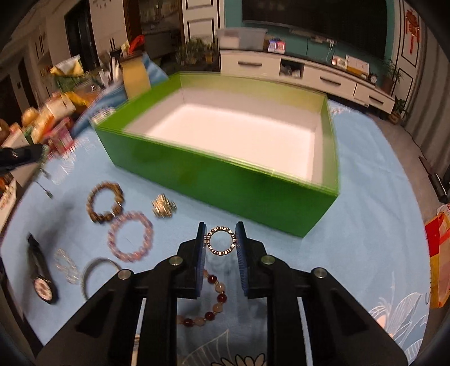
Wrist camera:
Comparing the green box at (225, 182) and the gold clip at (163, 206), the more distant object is the gold clip.
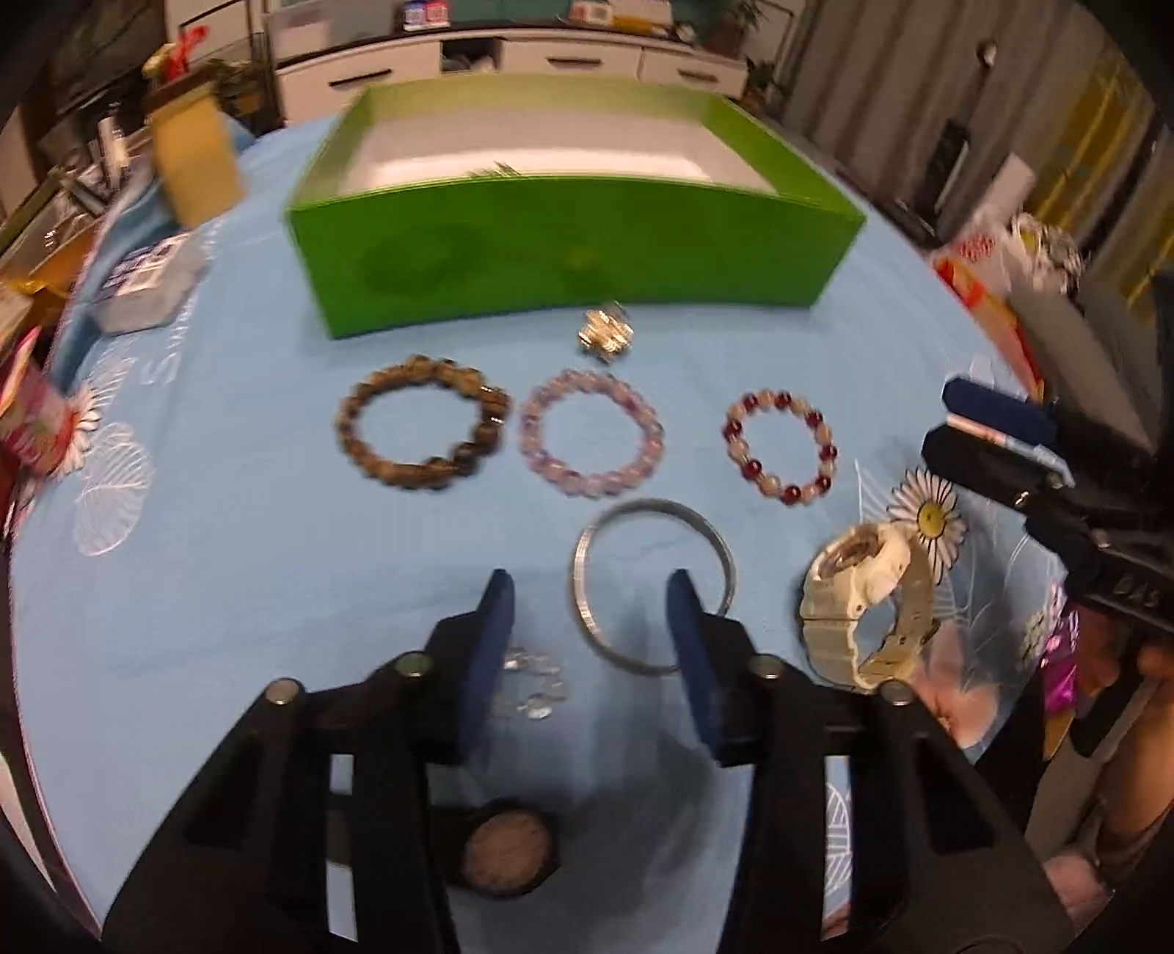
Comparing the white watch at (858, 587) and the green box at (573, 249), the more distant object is the green box.
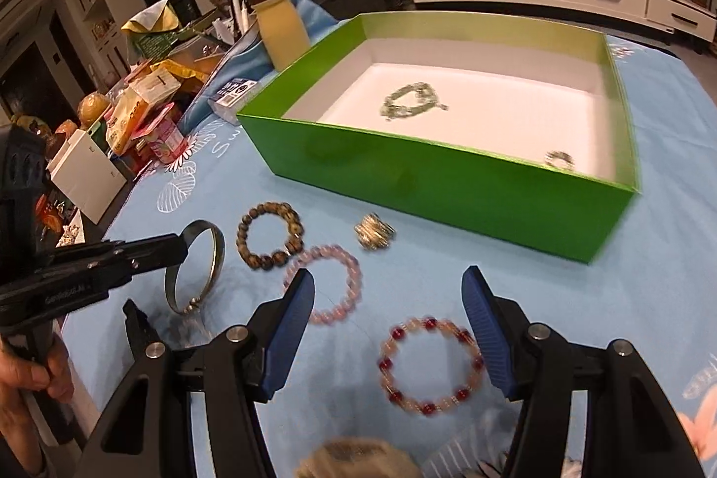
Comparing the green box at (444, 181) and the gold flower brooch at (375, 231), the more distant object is the gold flower brooch.
